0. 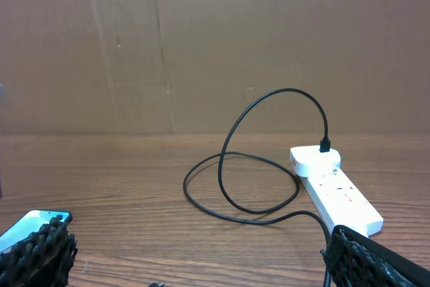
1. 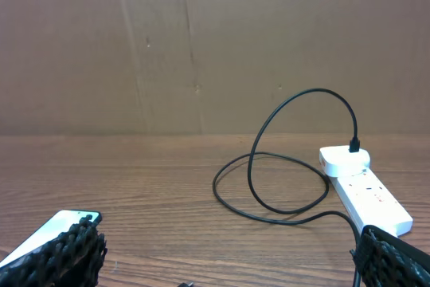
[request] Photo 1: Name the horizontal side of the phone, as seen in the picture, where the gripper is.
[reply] right
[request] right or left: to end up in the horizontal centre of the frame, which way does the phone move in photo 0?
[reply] right
